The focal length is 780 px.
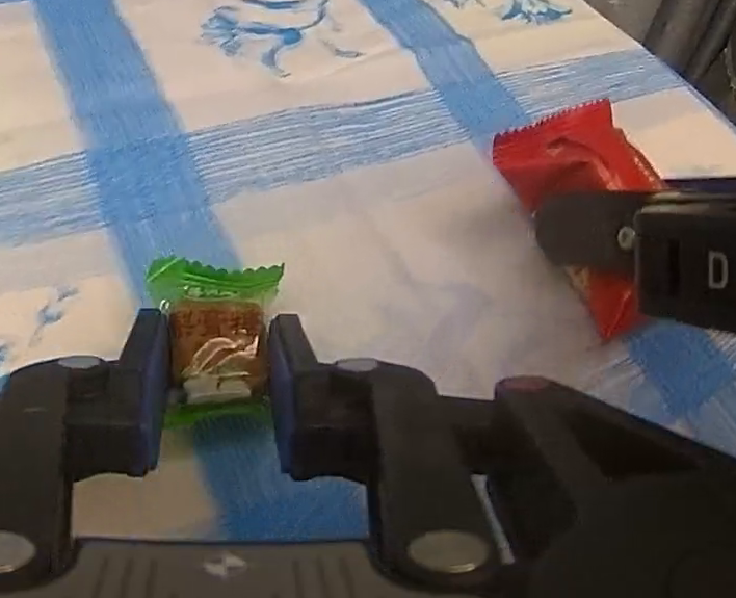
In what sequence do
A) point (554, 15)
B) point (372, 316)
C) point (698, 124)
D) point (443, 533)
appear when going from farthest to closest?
point (554, 15), point (698, 124), point (372, 316), point (443, 533)

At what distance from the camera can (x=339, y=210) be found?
8.30 inches

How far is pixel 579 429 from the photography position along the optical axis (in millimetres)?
95

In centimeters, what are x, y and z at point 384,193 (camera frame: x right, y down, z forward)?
(0.5, -2.9, 21.9)

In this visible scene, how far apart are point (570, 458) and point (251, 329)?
78 mm

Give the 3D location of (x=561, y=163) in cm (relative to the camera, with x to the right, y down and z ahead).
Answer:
(5.1, -3.3, 19.8)

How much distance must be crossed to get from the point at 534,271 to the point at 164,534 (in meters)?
0.121

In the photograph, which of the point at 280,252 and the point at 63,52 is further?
the point at 63,52

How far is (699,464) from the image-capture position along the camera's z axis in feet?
0.263

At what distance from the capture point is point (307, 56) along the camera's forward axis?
249 millimetres

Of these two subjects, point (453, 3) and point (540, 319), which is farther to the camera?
point (453, 3)

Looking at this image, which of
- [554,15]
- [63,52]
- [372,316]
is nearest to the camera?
[372,316]

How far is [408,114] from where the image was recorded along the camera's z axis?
24.3 cm

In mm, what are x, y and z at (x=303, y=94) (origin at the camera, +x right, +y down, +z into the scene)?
(-20, -64, 237)

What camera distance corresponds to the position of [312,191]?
213 mm

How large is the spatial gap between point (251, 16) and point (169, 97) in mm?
56

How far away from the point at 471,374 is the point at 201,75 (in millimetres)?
125

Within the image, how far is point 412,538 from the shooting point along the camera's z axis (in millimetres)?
70

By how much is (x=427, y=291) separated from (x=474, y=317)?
0.046 ft

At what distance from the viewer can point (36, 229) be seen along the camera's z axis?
183 mm

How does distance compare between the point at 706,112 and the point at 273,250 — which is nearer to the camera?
the point at 273,250

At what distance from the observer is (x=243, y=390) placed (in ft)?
0.470

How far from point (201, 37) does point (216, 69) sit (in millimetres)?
18
